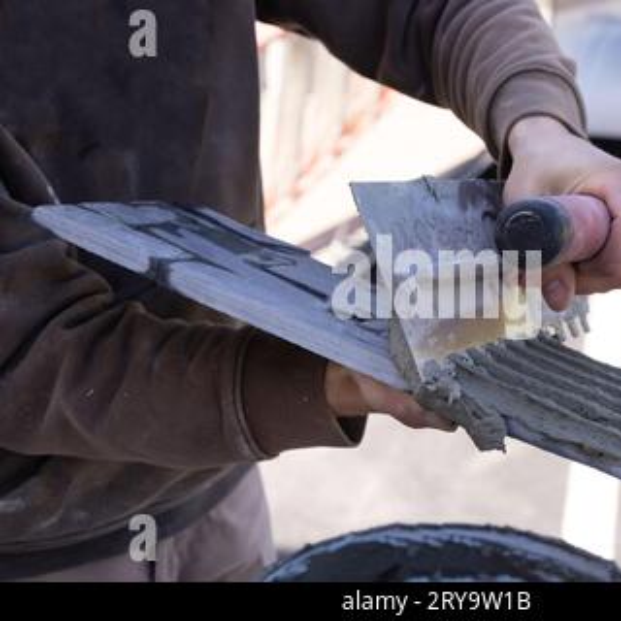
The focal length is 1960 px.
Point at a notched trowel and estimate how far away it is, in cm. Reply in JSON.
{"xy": [470, 274], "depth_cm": 121.4}
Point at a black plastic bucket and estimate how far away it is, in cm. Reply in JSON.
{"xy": [443, 555], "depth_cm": 163.4}
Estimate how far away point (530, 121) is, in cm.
144.8
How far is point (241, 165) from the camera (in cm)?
153.7
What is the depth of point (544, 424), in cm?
122.7
